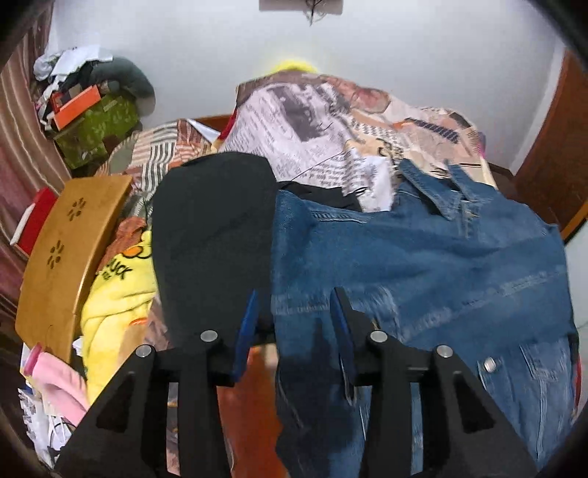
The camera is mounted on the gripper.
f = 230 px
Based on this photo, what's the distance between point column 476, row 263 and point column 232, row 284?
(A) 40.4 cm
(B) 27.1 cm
(B)
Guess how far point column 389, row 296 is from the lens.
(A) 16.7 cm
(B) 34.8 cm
(A)
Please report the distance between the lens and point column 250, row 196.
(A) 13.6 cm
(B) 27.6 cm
(B)
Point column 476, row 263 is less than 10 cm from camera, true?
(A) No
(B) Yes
(A)
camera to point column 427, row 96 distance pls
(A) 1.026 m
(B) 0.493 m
(A)
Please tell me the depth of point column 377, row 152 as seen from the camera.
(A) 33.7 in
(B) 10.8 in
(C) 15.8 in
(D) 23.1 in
(C)
